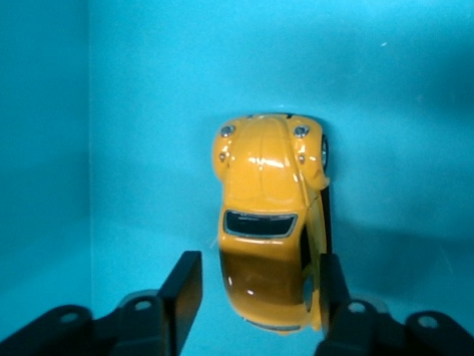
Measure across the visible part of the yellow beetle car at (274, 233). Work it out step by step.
Physical size ≈ 9.3 cm
Opposite edges: (268, 114), (279, 332)
Size in the image = sqrt((279 - 268)^2 + (332 - 114)^2) = 218 px
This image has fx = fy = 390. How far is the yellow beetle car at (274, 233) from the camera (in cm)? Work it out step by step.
Depth = focal length * physical size / size in the image = 390 * 9.3 / 218 = 16.6 cm
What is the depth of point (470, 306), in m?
0.178
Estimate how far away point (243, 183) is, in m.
0.157
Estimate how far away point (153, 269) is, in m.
0.226
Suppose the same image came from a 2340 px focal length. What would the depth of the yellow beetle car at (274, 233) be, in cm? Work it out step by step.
Depth = focal length * physical size / size in the image = 2340 * 9.3 / 218 = 99.8 cm
